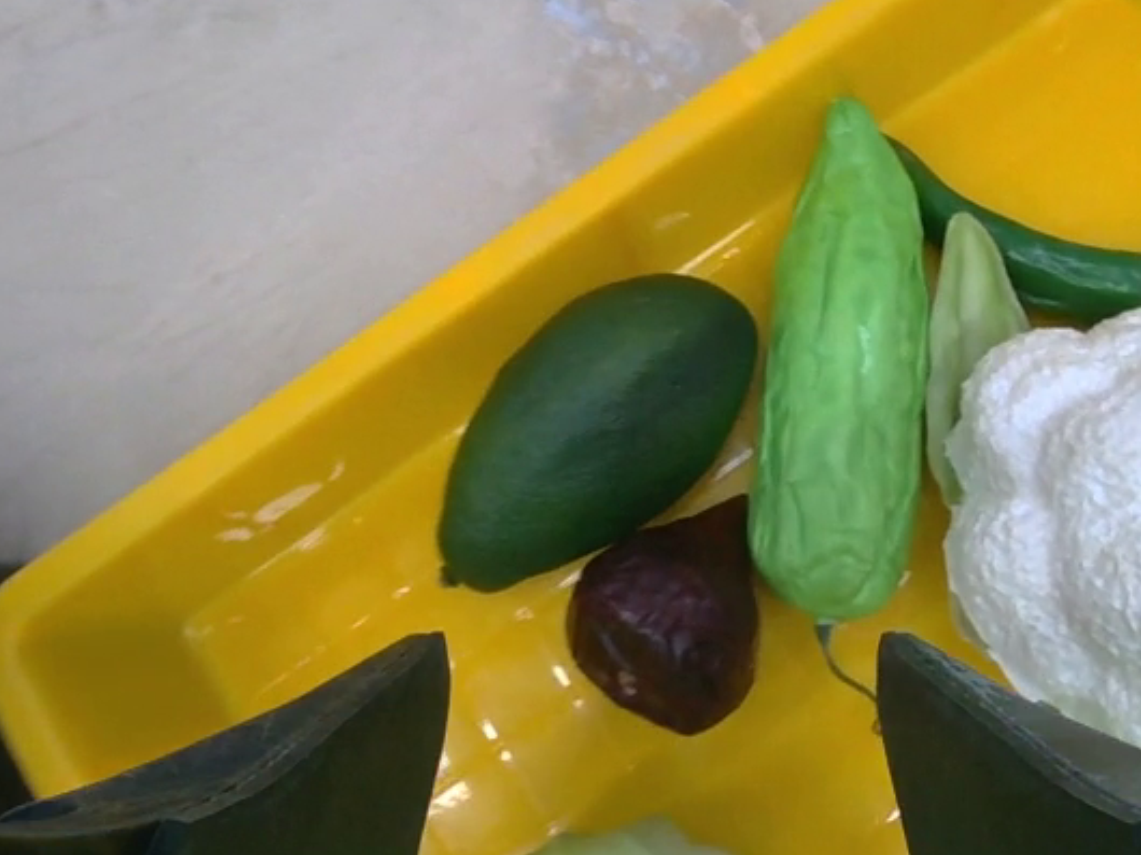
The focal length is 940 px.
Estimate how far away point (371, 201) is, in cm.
29.5
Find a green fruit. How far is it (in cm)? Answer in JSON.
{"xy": [606, 414], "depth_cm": 21.7}
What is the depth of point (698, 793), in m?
0.253
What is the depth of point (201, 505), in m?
0.225
